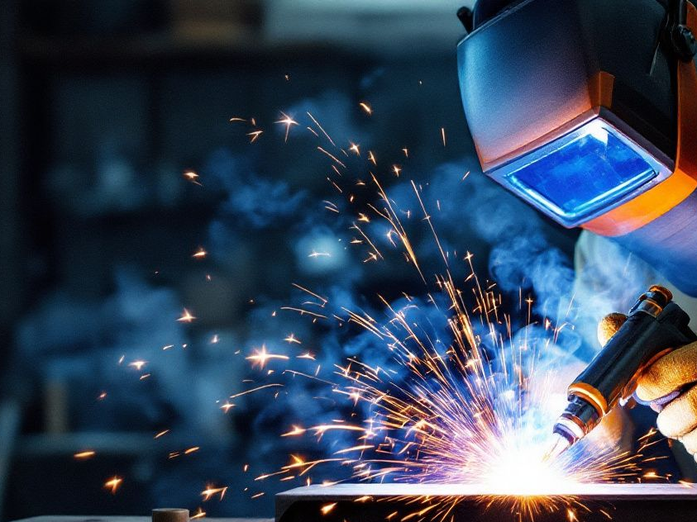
Operator: Between the welding torch @ (620, 366) and the blue helmet lens @ (581, 173), what's the distance?
1) 17.1 centimetres
2) 33.5 centimetres
Robot: 1
Operator: Is the metal workpiece @ (509, 519) nearer the camera than the blue helmet lens @ (581, 173), or is it the reverse?
1) the blue helmet lens
2) the metal workpiece
Robot: 2
Operator: Measure longest side of the blue helmet lens @ (581, 173).
1) 12.1 centimetres
2) 8.4 centimetres
Robot: 1
